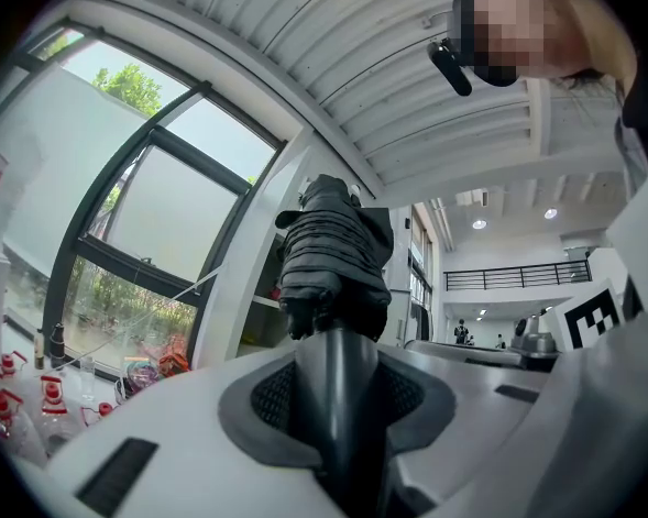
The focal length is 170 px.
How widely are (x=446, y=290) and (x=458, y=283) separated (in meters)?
0.53

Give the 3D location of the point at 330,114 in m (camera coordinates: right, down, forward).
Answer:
(0.047, -1.415, 1.337)

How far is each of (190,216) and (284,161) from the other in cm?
75.9

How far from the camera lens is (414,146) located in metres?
1.38

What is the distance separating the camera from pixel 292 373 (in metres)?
0.08

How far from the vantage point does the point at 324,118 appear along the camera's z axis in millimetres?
1275

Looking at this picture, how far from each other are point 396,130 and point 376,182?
638 millimetres

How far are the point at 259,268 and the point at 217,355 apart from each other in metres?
0.30

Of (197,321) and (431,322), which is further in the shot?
(431,322)

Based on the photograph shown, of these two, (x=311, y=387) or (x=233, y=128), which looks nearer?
(x=311, y=387)

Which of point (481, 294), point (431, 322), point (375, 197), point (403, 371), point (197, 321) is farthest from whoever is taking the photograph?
point (481, 294)

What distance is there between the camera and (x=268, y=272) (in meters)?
0.88

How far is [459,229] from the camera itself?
5.12 meters

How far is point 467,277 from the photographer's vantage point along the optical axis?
4.77m

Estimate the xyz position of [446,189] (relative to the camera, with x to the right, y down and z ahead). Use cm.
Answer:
(127.4, -74.3, 142.7)

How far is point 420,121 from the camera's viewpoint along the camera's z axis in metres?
1.12

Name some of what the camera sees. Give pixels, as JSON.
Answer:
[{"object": "bunched canopy", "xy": [333, 259]}]

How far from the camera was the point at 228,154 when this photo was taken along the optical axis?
43.72 inches
